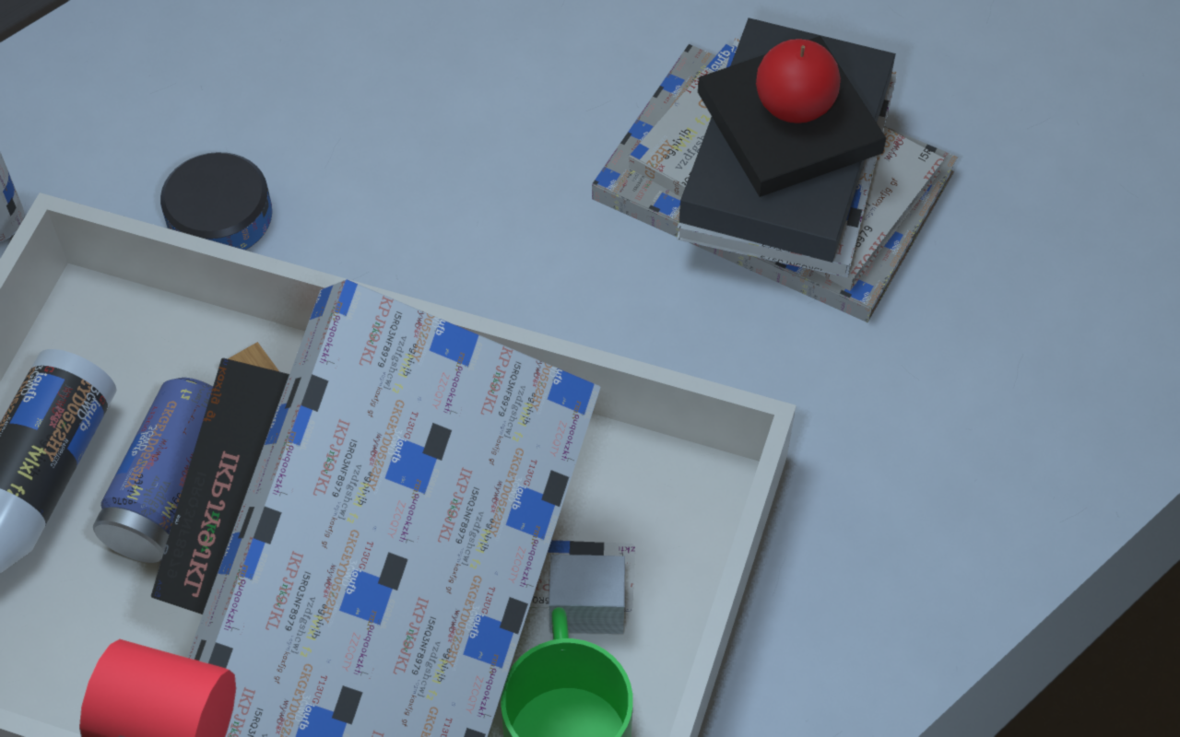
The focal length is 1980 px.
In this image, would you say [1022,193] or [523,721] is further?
[1022,193]

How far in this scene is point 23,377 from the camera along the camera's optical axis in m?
1.515

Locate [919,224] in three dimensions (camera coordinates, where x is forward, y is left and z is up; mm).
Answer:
(1571, -261, 114)

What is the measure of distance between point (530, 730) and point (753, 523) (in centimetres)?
20.9

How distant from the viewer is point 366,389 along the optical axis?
1.236 meters

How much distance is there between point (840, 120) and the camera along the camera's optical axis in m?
1.519

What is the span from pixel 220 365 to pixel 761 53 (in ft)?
1.712

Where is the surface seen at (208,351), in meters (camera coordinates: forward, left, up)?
(1.527, 0.294, 0.013)

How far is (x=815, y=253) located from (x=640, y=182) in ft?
0.551

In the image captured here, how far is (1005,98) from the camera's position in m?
1.664

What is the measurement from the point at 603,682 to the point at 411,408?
24.6 centimetres

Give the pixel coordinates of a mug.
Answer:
(566, 690)

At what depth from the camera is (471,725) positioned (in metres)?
1.247

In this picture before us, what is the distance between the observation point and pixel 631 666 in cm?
139.1

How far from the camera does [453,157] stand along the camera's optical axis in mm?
1630

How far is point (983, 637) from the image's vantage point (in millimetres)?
1406

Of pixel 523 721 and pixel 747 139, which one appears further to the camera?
pixel 747 139

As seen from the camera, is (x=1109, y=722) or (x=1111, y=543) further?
(x=1111, y=543)

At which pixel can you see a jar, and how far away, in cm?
(153, 473), 140.4 cm
